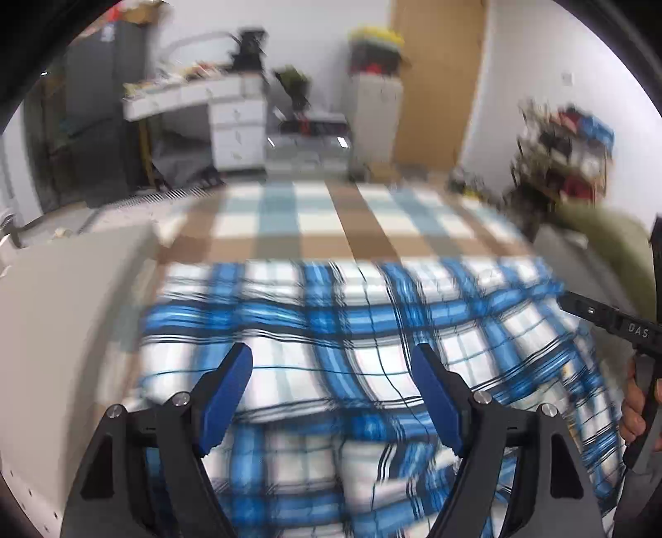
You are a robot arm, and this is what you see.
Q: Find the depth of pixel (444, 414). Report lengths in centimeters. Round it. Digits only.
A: 7
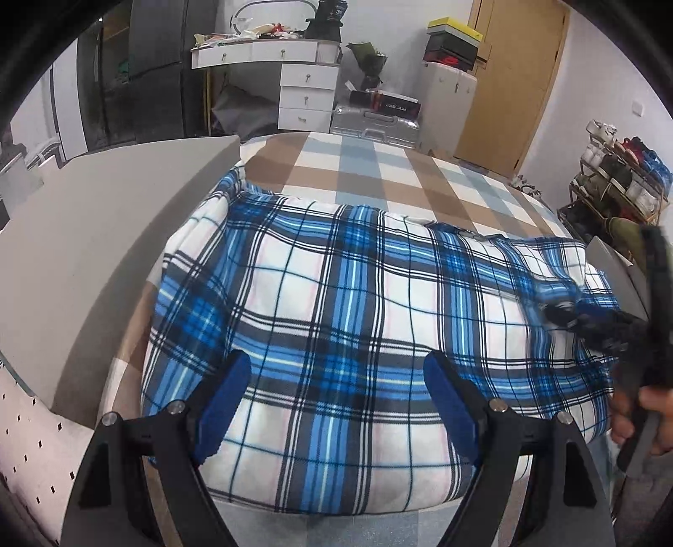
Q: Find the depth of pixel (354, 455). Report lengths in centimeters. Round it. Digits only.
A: 11
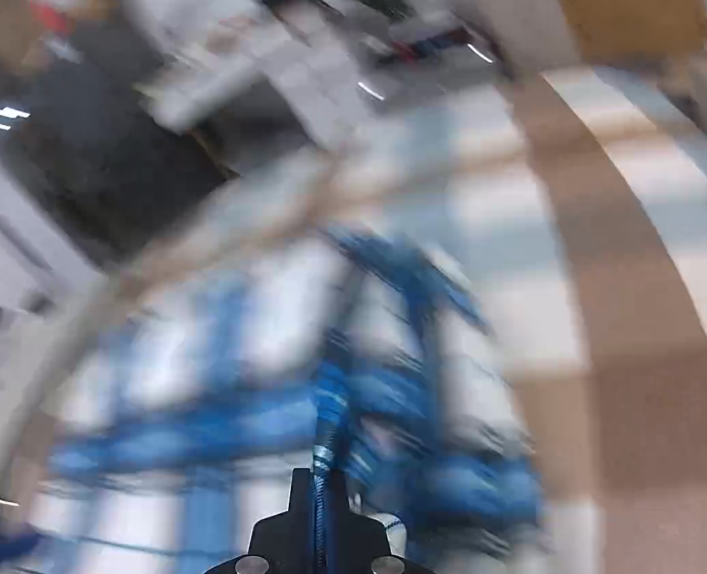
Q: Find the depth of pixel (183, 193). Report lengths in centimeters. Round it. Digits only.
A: 195
